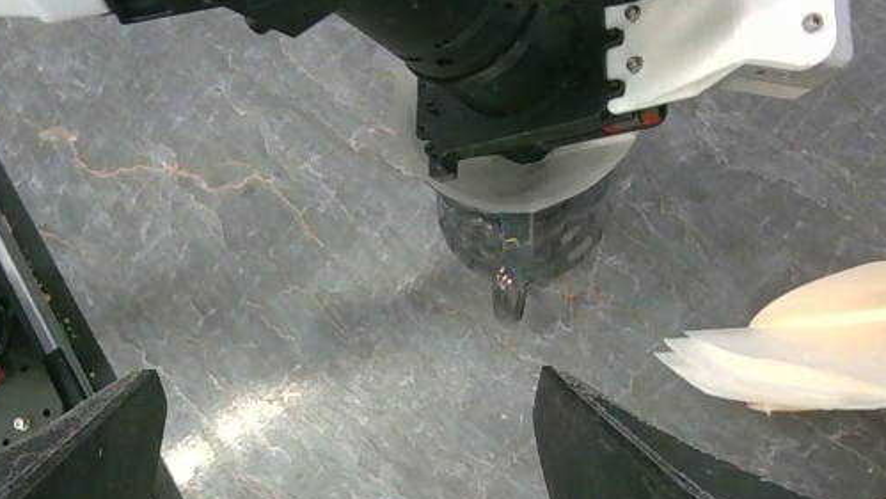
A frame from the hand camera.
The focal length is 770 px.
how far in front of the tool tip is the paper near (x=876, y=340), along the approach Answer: ~14.5cm
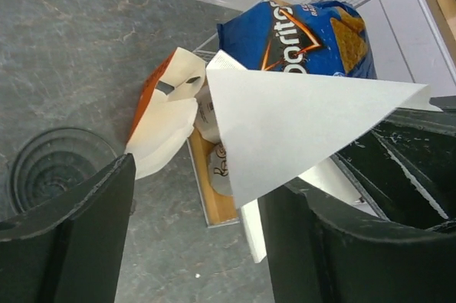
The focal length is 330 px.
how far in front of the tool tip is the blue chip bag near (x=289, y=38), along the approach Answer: ~27.1cm
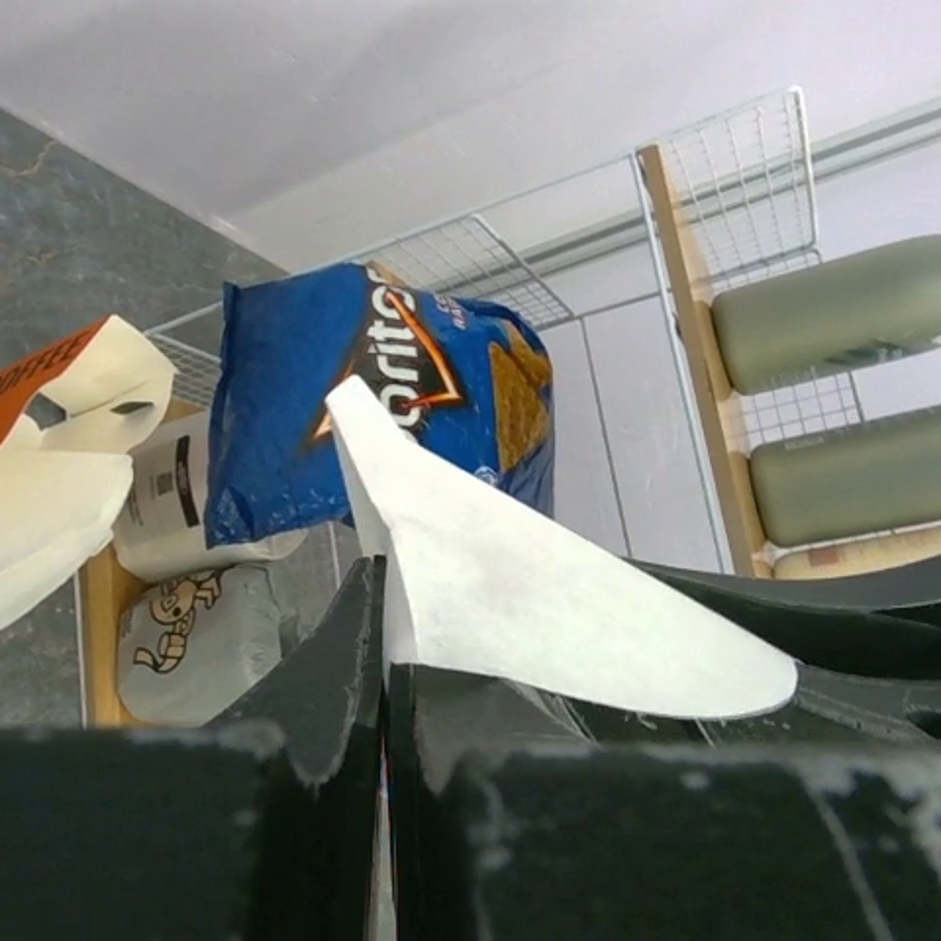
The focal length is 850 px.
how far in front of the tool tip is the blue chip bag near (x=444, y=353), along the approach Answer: ~27.6cm
